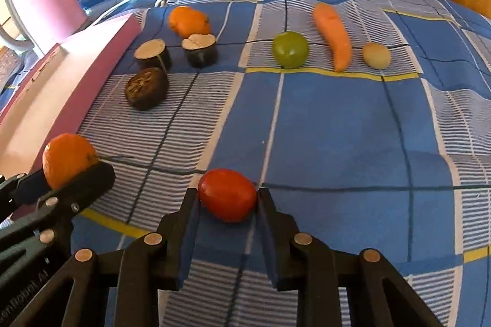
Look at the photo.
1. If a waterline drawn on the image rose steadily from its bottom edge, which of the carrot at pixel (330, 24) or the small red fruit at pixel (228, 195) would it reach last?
the carrot
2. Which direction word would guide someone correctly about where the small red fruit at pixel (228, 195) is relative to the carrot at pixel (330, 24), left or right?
left
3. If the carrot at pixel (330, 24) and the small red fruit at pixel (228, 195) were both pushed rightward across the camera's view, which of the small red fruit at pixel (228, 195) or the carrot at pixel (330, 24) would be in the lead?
the carrot
